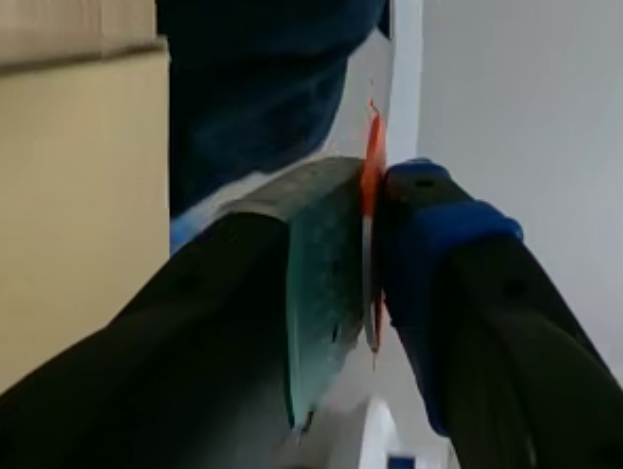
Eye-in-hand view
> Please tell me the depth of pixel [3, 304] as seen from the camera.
16.4 cm
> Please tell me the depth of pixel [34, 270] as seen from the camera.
17.3 cm
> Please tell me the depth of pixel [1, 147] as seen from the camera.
15.8 cm
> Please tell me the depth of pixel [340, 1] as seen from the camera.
53.4 cm
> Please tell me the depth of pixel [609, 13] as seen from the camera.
120.2 cm
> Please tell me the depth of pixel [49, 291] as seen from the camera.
18.0 cm
